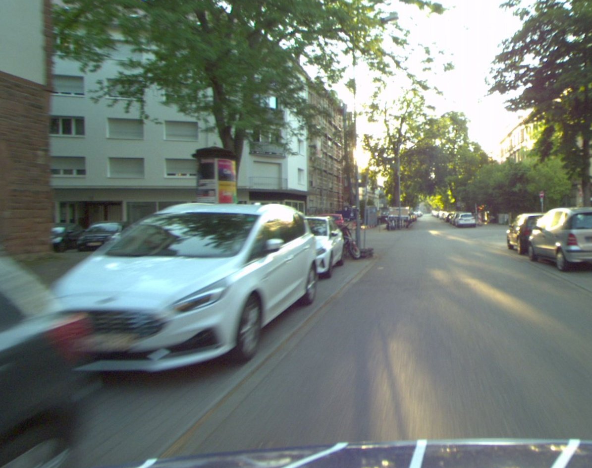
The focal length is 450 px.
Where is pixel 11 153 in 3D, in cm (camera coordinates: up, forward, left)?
(229, 1532, 750)

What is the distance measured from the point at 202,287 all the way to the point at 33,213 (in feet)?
42.8

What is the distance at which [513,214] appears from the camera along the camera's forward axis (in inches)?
1650

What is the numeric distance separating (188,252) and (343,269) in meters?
7.06

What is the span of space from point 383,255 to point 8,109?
12.1m

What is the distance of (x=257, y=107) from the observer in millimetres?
15679

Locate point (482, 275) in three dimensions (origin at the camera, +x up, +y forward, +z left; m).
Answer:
(-1.08, 10.58, -4.70)

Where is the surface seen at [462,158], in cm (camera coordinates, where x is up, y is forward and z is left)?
(1043, 5885, -2325)

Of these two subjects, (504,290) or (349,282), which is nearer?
(504,290)

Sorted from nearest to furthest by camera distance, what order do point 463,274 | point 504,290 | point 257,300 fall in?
point 257,300 → point 504,290 → point 463,274

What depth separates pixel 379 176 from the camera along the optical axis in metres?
46.1

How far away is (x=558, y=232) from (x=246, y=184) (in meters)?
28.3

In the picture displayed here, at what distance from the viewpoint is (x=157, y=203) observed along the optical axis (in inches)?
1432

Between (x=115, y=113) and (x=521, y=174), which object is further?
(x=521, y=174)

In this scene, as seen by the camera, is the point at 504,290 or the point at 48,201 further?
the point at 48,201

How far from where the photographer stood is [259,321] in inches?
211

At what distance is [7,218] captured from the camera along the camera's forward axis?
1522cm

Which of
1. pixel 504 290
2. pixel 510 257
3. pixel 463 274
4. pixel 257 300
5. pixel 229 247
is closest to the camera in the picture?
pixel 257 300

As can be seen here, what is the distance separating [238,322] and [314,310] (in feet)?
10.7

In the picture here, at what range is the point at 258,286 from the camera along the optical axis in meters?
5.39

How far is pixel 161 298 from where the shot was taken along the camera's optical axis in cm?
460

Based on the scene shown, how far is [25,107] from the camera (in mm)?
15667

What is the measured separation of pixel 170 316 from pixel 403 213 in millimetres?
42100
